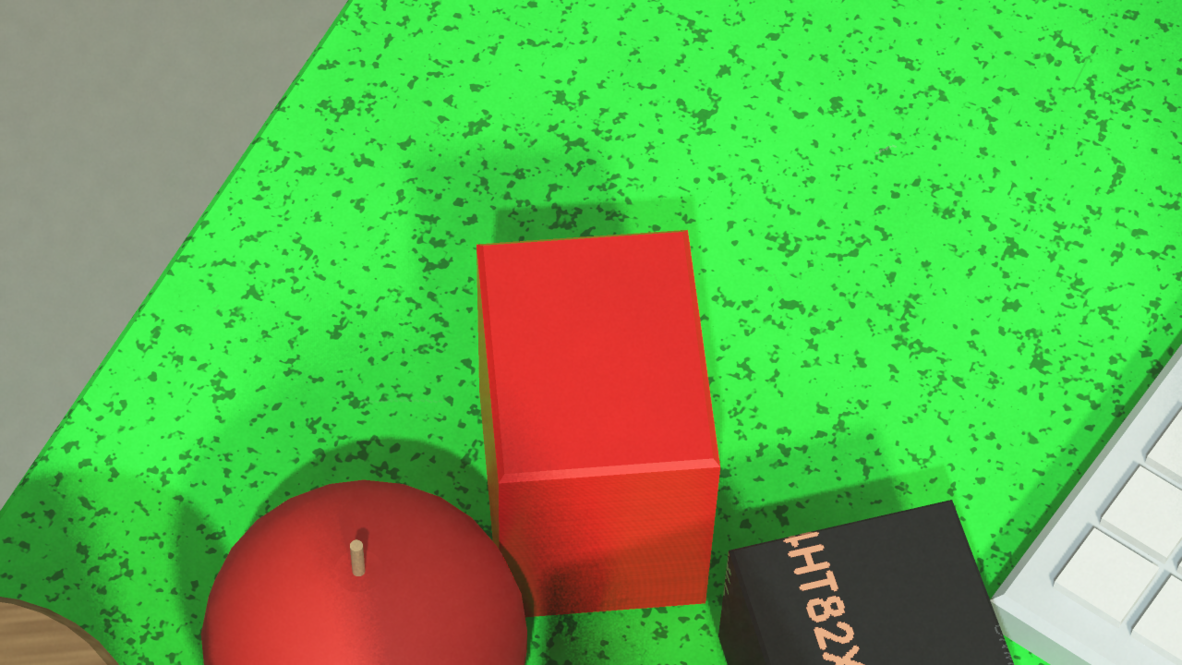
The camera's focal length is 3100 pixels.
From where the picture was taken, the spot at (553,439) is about 61.7 centimeters away.
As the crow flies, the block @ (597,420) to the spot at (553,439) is 1.0 centimeters.
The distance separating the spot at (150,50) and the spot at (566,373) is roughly 125.6 centimeters.
